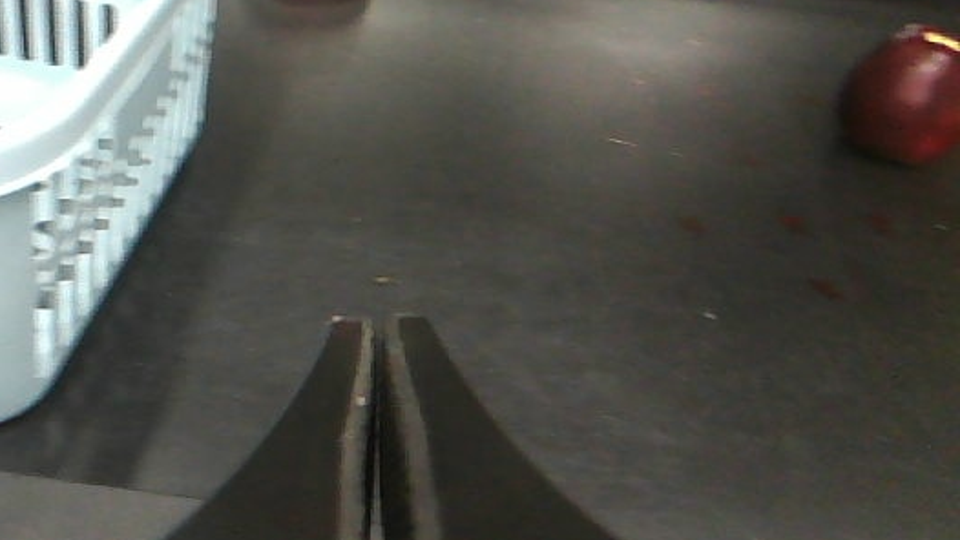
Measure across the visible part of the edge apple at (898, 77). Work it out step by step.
Physical size ~ 8.2 cm
Opposite edges: (898, 31), (898, 163)
Apparent size = 163 - 31 = 132 px
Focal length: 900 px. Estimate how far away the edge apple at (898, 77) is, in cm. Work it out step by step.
Depth = focal length * physical size / apparent size = 900 * 8.2 / 132 = 55.9 cm
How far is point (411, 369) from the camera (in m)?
0.100
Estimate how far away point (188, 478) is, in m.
0.350
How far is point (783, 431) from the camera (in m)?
0.403
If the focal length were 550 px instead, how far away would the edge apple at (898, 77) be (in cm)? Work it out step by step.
Depth = focal length * physical size / apparent size = 550 * 8.2 / 132 = 34.2 cm
